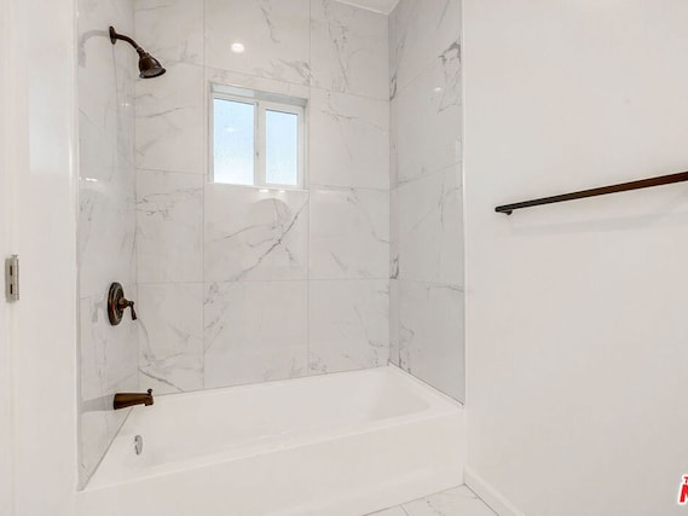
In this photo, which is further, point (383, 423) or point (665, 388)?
point (383, 423)

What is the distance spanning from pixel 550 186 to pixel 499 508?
1.28 m

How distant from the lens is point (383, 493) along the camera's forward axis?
4.71 ft

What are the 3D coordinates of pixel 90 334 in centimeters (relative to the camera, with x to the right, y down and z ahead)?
(-83, 25, 114)

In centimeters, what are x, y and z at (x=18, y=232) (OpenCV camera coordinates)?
(-78, -6, 84)

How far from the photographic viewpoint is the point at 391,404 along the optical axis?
1994 mm

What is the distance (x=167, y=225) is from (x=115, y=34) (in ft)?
2.71

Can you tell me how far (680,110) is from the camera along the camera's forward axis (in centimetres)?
84

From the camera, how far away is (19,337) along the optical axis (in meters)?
0.85

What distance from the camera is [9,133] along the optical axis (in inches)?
31.8

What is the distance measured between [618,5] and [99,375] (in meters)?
2.01

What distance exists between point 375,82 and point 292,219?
1.05 meters

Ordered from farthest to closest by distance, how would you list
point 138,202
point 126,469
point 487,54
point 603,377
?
point 138,202, point 487,54, point 126,469, point 603,377

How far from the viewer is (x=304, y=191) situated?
204 centimetres

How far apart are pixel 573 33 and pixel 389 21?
4.79 feet

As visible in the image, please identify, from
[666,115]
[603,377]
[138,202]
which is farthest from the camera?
[138,202]

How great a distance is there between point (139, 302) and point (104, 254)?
547 mm

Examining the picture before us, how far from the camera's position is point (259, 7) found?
194cm

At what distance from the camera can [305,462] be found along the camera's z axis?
4.32 feet

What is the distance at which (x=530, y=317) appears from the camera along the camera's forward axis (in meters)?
1.27

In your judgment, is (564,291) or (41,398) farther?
(564,291)

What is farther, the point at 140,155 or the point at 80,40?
the point at 140,155

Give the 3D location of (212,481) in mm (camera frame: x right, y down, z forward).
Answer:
(-457, 779, 1207)
